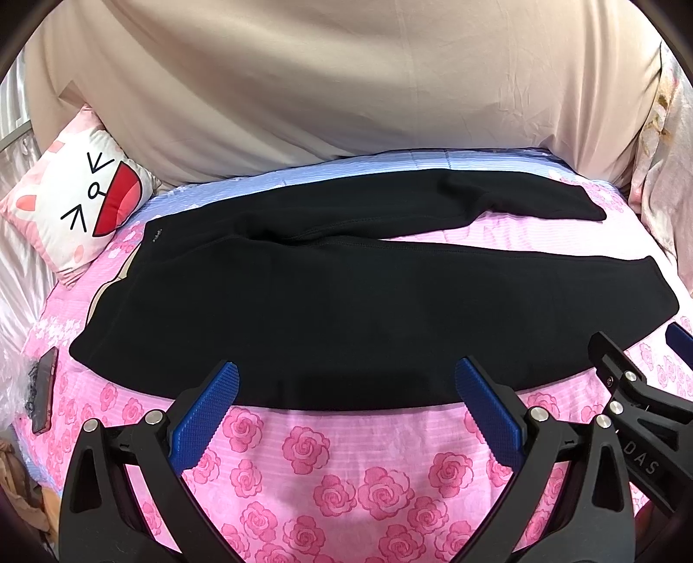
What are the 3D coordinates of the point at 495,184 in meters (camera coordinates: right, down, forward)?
(0.241, -0.155, 0.359)

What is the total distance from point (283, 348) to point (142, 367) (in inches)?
6.55

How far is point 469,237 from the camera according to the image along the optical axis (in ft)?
0.987

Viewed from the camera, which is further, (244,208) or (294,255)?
(244,208)

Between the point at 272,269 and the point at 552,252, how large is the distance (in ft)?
1.136

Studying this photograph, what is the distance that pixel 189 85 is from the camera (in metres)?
0.309

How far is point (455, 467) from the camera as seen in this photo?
5.36 inches

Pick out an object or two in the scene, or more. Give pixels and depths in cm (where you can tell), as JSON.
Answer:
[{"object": "bed", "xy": [328, 454], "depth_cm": 15.7}, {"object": "cartoon-face pillow", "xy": [73, 208]}, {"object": "black pants", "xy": [346, 312], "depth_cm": 23.7}, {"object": "phone", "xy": [45, 394]}]

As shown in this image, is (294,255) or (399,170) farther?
(399,170)

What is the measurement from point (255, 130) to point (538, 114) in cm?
53.1

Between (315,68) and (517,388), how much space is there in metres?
0.447

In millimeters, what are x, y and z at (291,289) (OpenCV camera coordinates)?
(-54, 8, 261)

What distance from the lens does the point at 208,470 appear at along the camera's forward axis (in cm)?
14.6

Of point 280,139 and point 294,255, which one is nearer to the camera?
point 294,255

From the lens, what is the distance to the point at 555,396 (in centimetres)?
15.6

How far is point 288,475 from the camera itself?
0.146 metres

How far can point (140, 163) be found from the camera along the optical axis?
0.454 m

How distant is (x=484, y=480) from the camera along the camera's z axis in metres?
0.125
